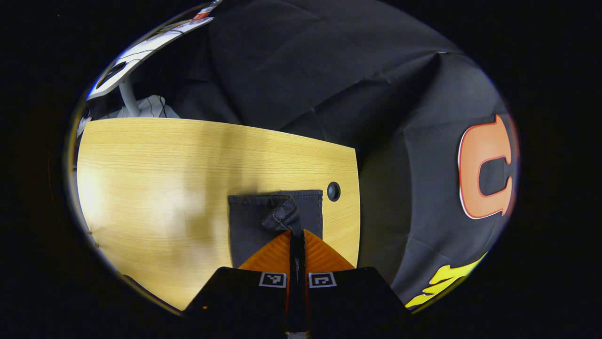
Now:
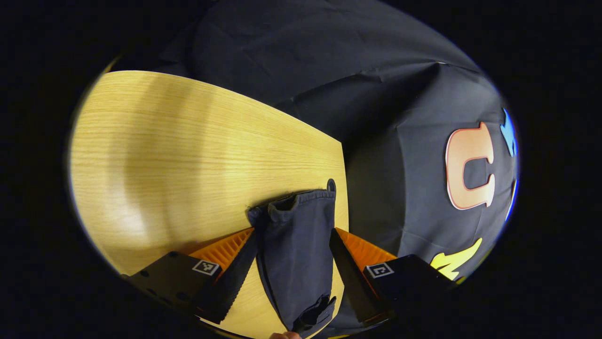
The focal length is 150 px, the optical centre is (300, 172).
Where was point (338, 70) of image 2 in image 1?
[349, 79]
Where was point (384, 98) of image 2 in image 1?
[391, 96]
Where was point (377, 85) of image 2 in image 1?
[383, 87]
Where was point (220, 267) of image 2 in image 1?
on the gripper
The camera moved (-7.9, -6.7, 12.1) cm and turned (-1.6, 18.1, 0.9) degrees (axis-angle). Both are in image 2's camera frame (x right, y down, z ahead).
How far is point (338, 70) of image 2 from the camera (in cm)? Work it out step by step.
In image 1: (349, 79)
Lens distortion: too large to triangulate
Depth ≈ 33.1 cm
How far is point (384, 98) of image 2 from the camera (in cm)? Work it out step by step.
In image 1: (391, 96)
Lens distortion: too large to triangulate
Depth ≈ 35.7 cm
